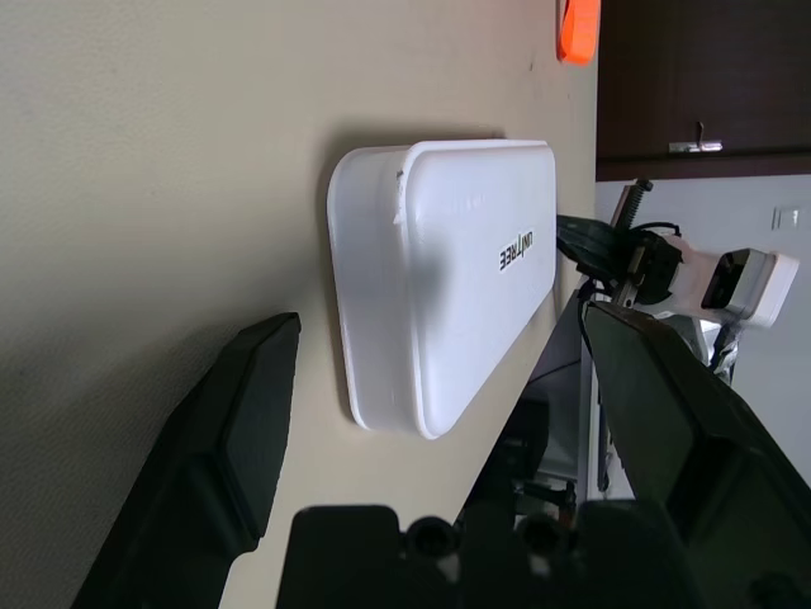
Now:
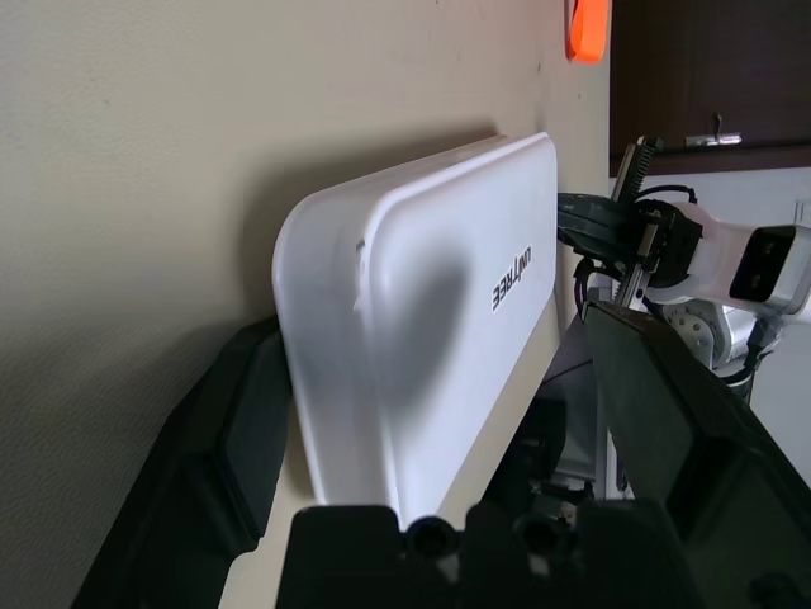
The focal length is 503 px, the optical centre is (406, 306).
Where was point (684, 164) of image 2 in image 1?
[667, 169]
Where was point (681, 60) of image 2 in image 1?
[665, 68]
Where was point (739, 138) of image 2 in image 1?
[720, 146]
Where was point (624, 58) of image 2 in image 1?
[610, 65]
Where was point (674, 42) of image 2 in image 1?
[659, 50]
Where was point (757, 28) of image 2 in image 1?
[737, 39]
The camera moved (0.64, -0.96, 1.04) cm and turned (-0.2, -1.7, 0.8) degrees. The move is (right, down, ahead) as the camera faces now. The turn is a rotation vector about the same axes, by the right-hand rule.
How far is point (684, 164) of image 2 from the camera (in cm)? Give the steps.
Match in image 1: (667, 169)
Lens distortion: small
With the camera's turn undone = (667, 169) rotated by (0.2, 1.7, -0.8) degrees = (685, 161)
Shift in y = 161 - 164 = -3 px, too small to triangulate
Estimated depth ≈ 187.2 cm
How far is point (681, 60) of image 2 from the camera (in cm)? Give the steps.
Match in image 1: (665, 68)
Lens distortion: small
With the camera's turn undone = (665, 68) rotated by (0.2, 1.7, -0.8) degrees = (681, 58)
Shift in y = 58 - 60 = -2 px, too small to triangulate
Estimated depth ≈ 177.3 cm
